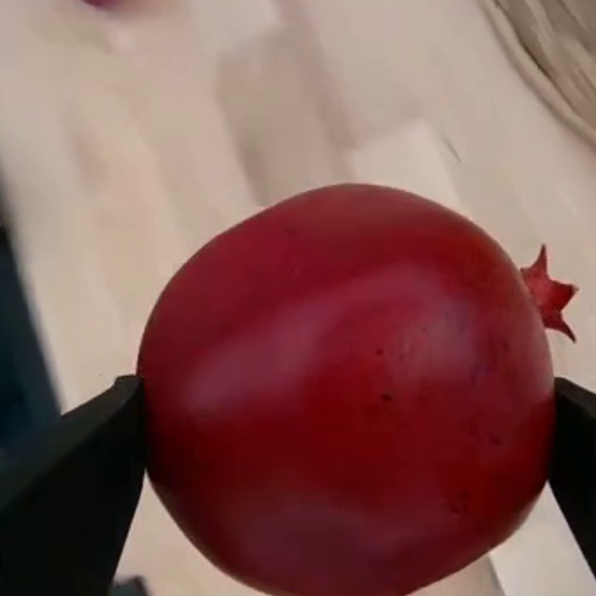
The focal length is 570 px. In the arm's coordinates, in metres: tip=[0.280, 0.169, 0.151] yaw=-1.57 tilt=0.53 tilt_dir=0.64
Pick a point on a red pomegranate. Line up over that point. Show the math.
Red pomegranate: at (342, 395)
Spot straight below the gripper: (351, 400)
Gap right in the image ≈ 0.006 m
Gap up in the image ≈ 0.004 m
Image right, in the arm's axes = (cos(yaw), sin(yaw)) = (cos(-1.57), sin(-1.57)) = (0.001, -1.000)
Image up, in the arm's axes = (-sin(yaw), cos(yaw)) = (1.000, 0.001)
Move = gap right × image right + gap up × image up = 0.006 × (0.001, -1.000) + 0.004 × (1.000, 0.001) = (0.004, -0.006) m
Target = tip + move = (0.280, 0.169) + (0.004, -0.006) = (0.284, 0.163) m
Distance to move = √(0.004² + (-0.006)²) = 0.007 m
Lined up before the move (within 0.02 m)? 0.007 < 0.02, so yes
